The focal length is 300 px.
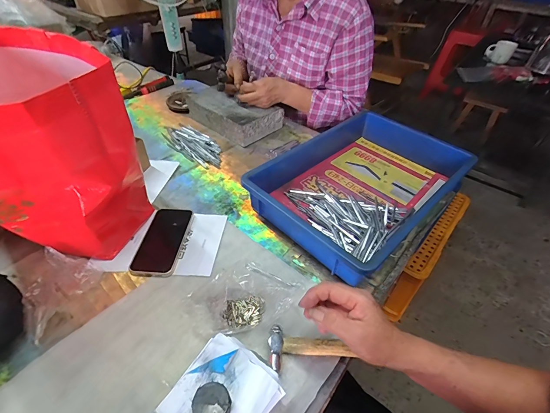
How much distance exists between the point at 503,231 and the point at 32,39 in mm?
1520

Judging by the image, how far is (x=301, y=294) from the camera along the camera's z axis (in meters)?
0.454

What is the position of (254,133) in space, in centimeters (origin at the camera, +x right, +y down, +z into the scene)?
(-5.2, -18.6, 75.8)

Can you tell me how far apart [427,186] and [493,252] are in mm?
731

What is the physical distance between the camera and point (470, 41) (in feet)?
4.550

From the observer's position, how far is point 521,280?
3.429 ft

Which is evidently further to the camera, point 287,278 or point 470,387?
point 287,278

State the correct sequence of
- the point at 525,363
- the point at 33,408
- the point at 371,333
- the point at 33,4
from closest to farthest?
the point at 371,333 < the point at 33,408 < the point at 525,363 < the point at 33,4

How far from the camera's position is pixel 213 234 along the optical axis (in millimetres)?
541

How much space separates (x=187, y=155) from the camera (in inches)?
28.00

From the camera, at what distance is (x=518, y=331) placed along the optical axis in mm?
912

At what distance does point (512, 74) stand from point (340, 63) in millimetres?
674

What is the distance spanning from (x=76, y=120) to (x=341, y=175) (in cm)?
50.2

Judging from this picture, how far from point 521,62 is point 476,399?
123.9 centimetres

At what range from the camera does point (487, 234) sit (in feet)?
3.874

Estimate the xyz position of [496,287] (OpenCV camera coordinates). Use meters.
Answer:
(0.771, 0.281, 1.031)

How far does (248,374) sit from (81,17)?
1514 mm

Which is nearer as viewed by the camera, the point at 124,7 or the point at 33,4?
the point at 33,4

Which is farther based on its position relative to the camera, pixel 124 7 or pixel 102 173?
pixel 124 7

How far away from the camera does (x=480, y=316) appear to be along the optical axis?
3.146 ft

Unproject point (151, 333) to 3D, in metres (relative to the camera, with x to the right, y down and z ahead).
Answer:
(-0.174, 0.178, 0.416)

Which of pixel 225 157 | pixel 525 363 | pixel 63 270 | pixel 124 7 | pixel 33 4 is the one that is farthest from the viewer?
pixel 124 7

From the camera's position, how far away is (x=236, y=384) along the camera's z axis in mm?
337
